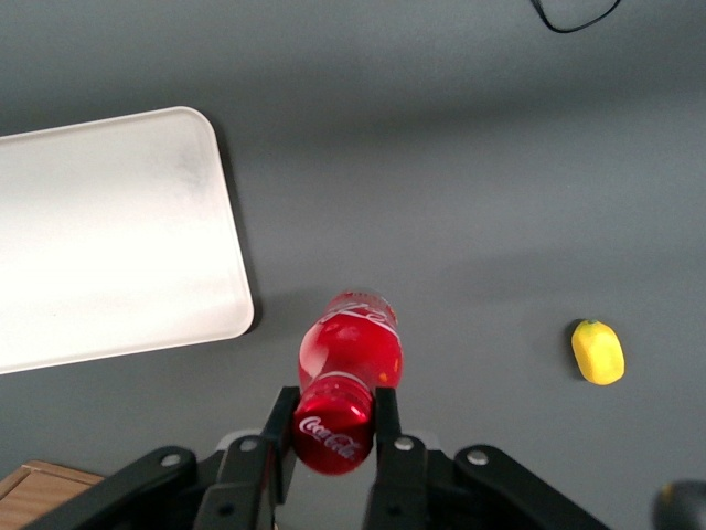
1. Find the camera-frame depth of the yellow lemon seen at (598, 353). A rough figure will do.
0.48 meters
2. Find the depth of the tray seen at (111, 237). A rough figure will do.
0.48 meters
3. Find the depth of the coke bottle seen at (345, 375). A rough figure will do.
0.14 meters
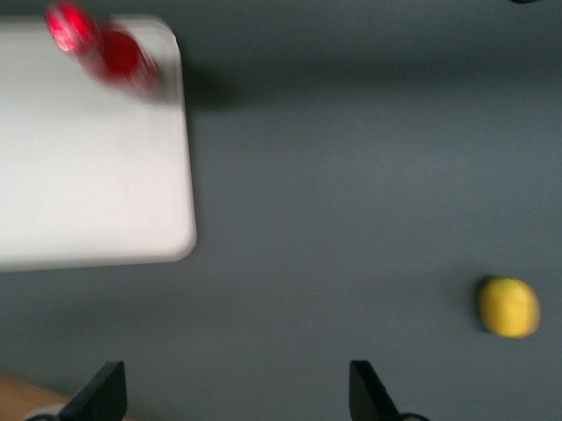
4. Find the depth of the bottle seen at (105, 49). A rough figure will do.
0.30 meters
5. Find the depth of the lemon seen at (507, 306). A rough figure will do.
0.46 meters
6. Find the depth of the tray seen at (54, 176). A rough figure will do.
0.45 meters
